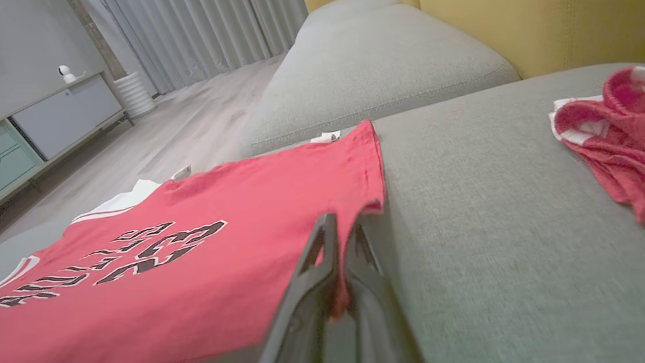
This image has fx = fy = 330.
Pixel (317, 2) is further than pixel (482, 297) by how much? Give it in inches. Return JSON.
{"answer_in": 97.3}

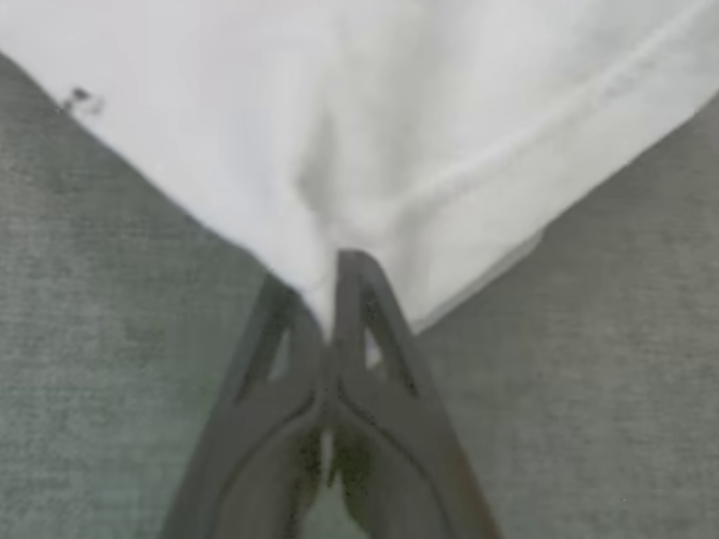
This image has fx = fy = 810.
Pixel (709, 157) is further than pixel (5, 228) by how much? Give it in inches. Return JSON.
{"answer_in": 1.7}

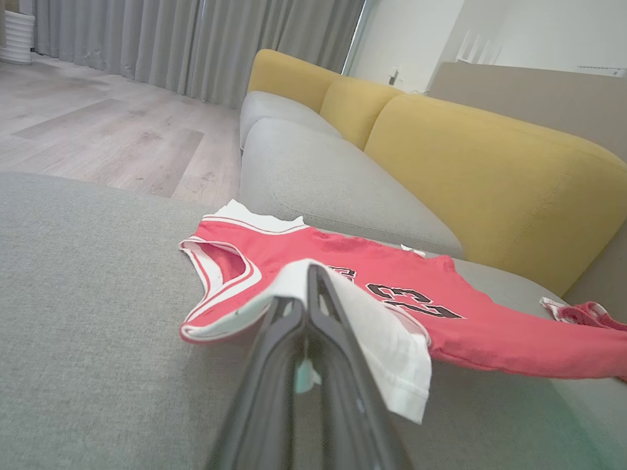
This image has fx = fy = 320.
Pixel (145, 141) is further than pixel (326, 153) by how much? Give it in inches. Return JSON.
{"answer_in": 24.2}

